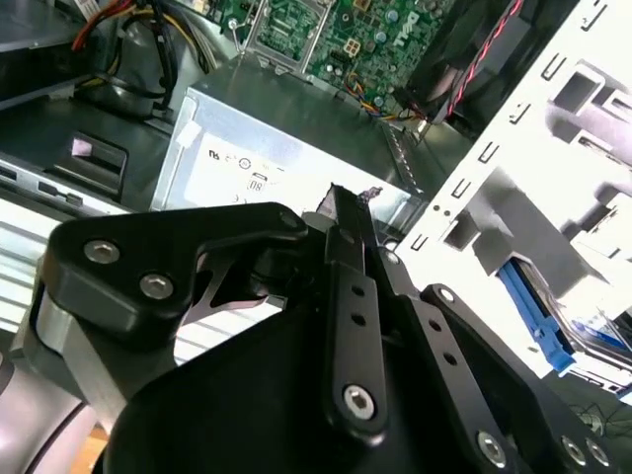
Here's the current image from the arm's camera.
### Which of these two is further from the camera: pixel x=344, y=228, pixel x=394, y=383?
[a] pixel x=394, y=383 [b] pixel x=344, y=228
[b] pixel x=344, y=228

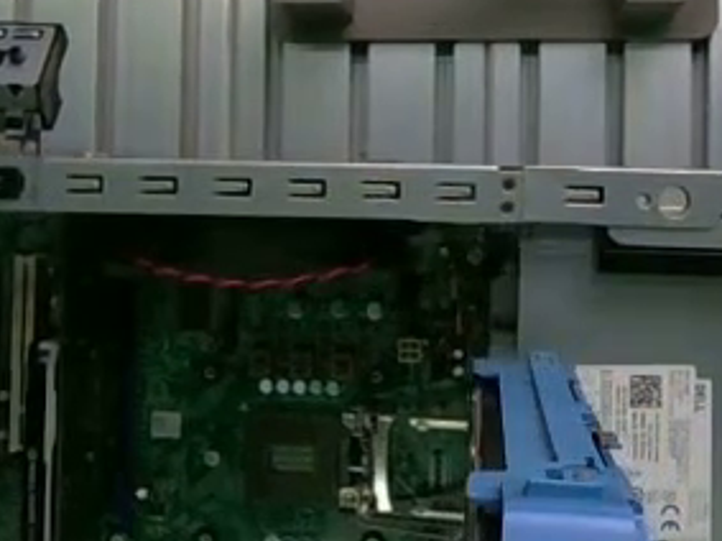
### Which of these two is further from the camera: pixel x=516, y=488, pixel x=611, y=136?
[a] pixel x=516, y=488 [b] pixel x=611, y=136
[b] pixel x=611, y=136

